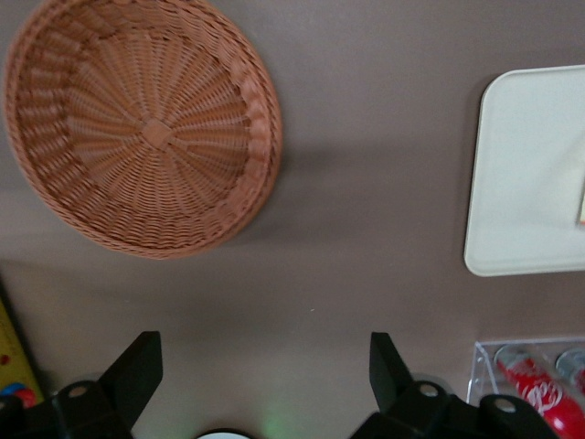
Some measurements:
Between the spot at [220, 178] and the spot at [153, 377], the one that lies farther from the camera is the spot at [220, 178].
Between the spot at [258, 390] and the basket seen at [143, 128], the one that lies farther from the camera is the spot at [258, 390].
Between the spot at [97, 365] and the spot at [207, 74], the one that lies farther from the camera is the spot at [97, 365].
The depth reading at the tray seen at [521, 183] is 0.453 m.
